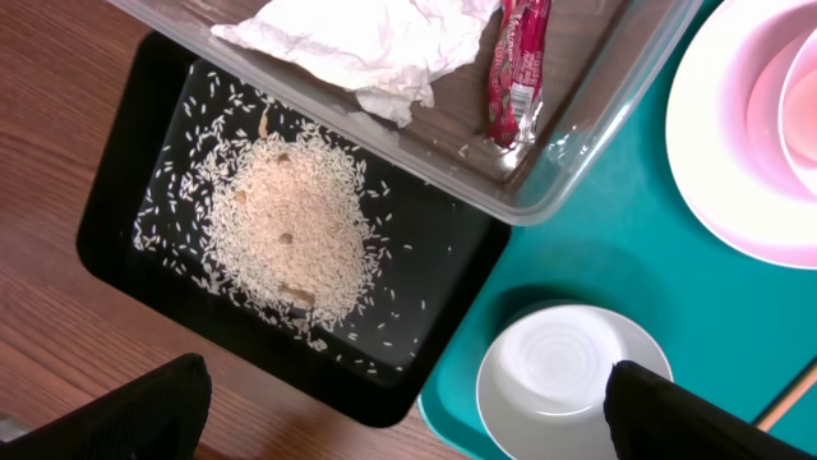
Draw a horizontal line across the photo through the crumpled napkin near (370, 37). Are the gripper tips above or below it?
Below

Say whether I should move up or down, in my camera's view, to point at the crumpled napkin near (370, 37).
Up

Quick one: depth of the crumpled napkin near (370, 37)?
9 in

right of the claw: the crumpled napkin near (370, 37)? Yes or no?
No

